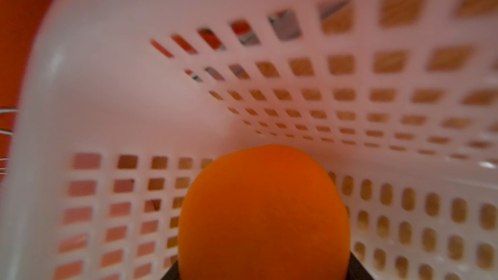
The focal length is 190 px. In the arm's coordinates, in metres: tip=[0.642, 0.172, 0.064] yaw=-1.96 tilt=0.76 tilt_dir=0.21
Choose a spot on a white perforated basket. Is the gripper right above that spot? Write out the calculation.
White perforated basket: at (419, 178)
Spot straight below the gripper: (268, 246)
Error right in the image ≈ 0.068 m
Error up in the image ≈ 0.032 m
Image right, in the arm's axes = (cos(yaw), sin(yaw)) = (cos(-1.96), sin(-1.96)) = (-0.379, -0.925)
Image up, in the arm's axes = (-sin(yaw), cos(yaw)) = (0.925, -0.379)
Move = error right × image right + error up × image up = 0.068 × (-0.379, -0.925) + 0.032 × (0.925, -0.379) = (0.004, -0.075) m
Target = tip + move = (0.642, 0.172) + (0.004, -0.075) = (0.646, 0.097) m
Distance to move = √(0.004² + (-0.075)²) = 0.075 m
Lined up (within 0.02 m)? 0.075 ≥ 0.02, so no
